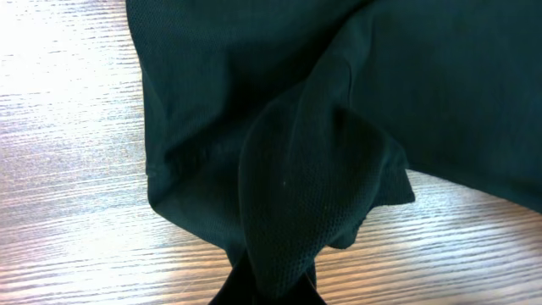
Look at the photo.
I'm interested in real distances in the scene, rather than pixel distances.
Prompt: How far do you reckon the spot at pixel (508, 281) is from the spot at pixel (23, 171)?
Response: Looks like 44.9 centimetres.

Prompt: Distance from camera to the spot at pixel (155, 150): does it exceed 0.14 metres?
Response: Yep.

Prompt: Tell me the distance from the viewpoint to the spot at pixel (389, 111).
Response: 20.5 centimetres or so.

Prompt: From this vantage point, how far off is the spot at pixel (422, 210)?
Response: Around 24.5 centimetres.

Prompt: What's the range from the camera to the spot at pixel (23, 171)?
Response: Its depth is about 18.7 centimetres.

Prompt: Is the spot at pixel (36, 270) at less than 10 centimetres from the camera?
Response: Nope.

